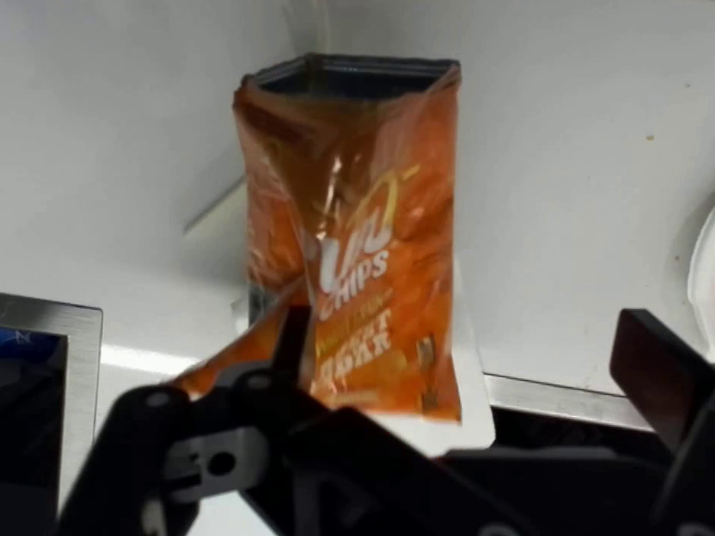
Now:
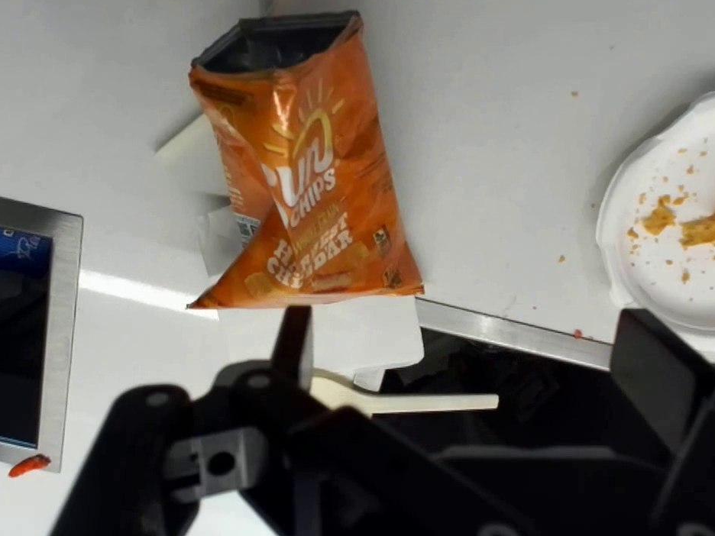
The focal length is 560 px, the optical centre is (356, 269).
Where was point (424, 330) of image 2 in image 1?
[496, 411]
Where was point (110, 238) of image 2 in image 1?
[133, 332]
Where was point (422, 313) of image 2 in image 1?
[494, 390]
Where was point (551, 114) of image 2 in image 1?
[627, 162]
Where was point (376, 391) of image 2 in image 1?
hidden
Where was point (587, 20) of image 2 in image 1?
[660, 59]
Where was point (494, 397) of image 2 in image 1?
hidden
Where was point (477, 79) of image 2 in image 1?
[543, 129]
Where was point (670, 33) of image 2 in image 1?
out of view
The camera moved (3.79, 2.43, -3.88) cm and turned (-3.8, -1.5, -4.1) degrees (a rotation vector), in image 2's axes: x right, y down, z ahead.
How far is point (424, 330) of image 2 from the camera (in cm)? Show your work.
Same point in image 1: (496, 411)
Lens distortion: small
Corrected for the turn = (496, 411) rotated by (3.8, 1.5, 4.1) degrees = (500, 383)
Shift in x = 500 - 424 = 76 px
Pixels from centre = 500 - 356 = 144 px
Depth = (focal length * move right - pixels from centre * move ahead) / shift = (560 * 3.79 - 144 * (-3.88)) / 76 = (2122.4 - (-558.72)) / 76 = 2681.12 / 76 = 35.3 cm
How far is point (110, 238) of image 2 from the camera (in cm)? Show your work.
Same point in image 1: (133, 332)
Lens distortion: small
Corrected for the turn = (133, 332) rotated by (3.8, 1.5, 4.1) degrees = (148, 279)
Shift in y = 279 - 238 = 41 px
Pixels from centre = 279 - 269 = 10 px
Depth = (focal length * move down - pixels from centre * move ahead) / shift = (560 * 2.43 - 10 * (-3.88)) / 41 = (1360.8 - (-38.8)) / 41 = 1399.6 / 41 = 34.1 cm
